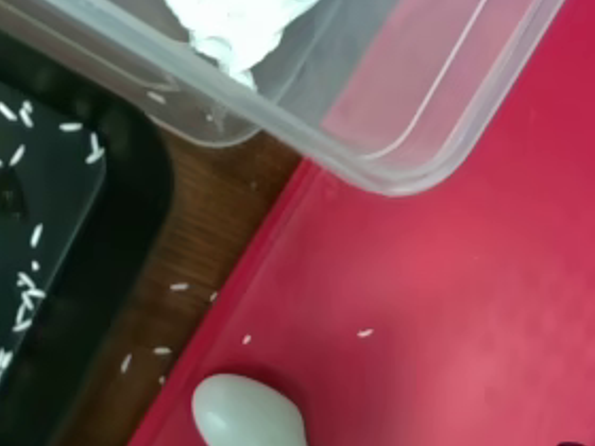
<question>How far apart are the surface at (591, 160) and the surface at (307, 136) in real space, point to point, in cm? No need to be exact.</question>
<answer>22 cm</answer>
<question>How far apart are the surface at (171, 379) and the surface at (66, 49) in real space, point to point, in cm? No need to be exact.</question>
<answer>12 cm</answer>
<question>How far apart are the surface at (219, 15) and the surface at (489, 357) in real space, point to point, in cm? No need to be exact.</question>
<answer>19 cm</answer>
<question>Could you estimate how far the surface at (489, 357) is from the camera, in cm? No need to be exact.</question>
<answer>31 cm</answer>
